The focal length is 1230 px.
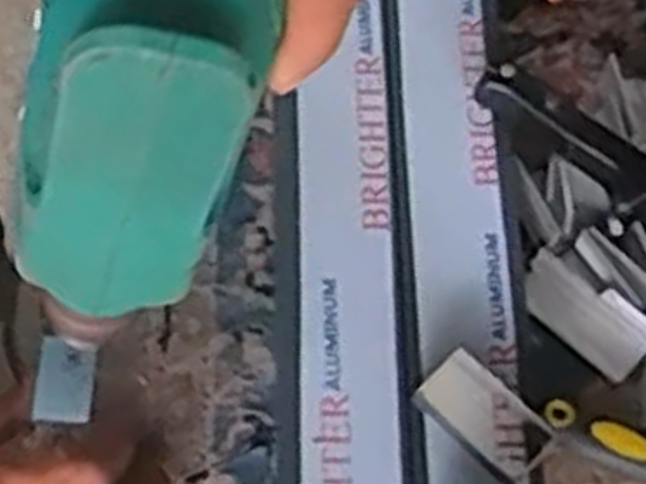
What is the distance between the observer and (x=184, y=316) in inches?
20.23

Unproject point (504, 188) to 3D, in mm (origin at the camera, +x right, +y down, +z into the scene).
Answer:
(77, -23, 528)

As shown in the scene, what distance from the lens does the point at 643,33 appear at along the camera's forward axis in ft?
1.959

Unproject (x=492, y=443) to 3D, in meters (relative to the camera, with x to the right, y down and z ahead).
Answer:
(0.065, 0.077, 0.476)

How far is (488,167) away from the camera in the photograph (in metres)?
0.528

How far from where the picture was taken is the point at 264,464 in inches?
19.39

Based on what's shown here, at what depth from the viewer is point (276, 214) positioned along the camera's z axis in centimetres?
52.9

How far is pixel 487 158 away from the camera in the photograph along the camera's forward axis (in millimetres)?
530

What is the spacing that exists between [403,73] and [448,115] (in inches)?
1.09

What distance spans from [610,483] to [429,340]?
9.4 centimetres

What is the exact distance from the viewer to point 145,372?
1.647ft

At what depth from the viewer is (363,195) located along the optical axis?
20.46 inches

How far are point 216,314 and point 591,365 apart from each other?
0.160m

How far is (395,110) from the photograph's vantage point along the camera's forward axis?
538 mm

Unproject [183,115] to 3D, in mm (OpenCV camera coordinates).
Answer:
(-32, -29, 280)
